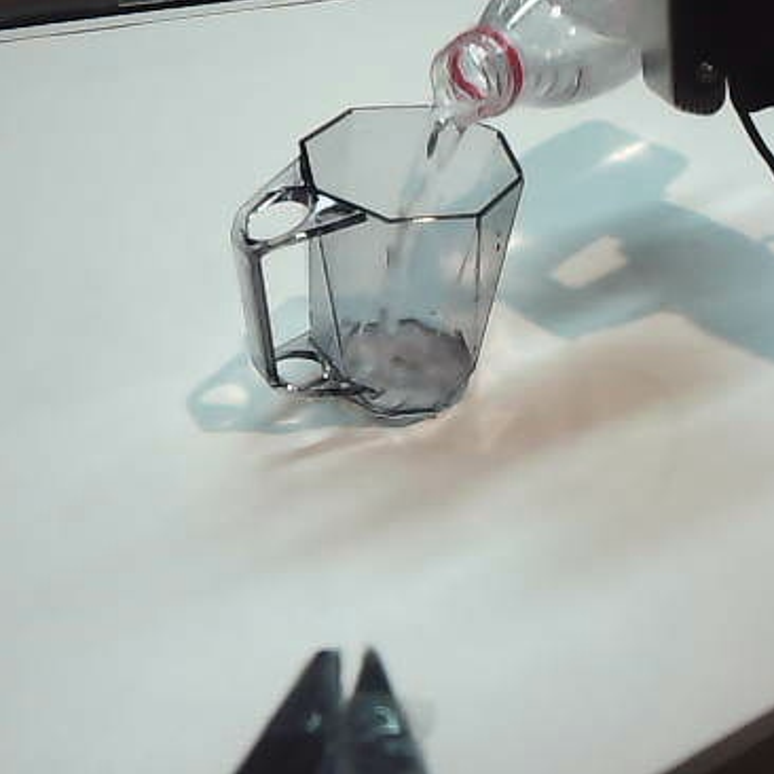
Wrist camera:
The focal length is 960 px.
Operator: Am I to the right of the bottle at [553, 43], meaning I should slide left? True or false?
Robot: False.
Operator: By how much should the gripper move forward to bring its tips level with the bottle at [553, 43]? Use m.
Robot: Roughly 0.311m.
